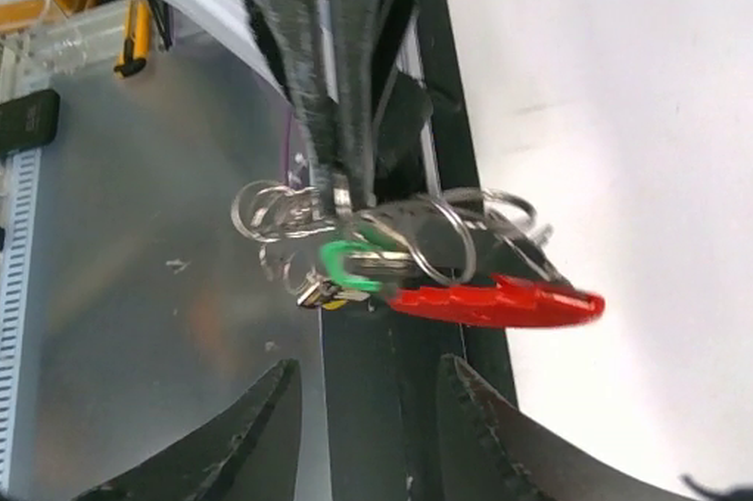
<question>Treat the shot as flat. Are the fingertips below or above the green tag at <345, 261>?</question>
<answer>below</answer>
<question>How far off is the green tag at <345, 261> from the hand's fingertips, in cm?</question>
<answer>4.6</answer>
